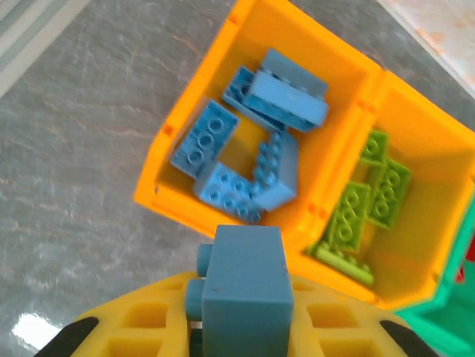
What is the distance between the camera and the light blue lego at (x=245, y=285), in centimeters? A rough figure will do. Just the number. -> 7
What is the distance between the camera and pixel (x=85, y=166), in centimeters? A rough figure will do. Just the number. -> 25
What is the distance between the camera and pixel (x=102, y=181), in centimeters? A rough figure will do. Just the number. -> 25
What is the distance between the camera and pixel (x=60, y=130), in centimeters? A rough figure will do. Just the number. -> 25
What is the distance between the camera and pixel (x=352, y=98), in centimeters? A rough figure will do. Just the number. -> 22
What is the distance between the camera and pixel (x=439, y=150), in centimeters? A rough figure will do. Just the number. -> 26
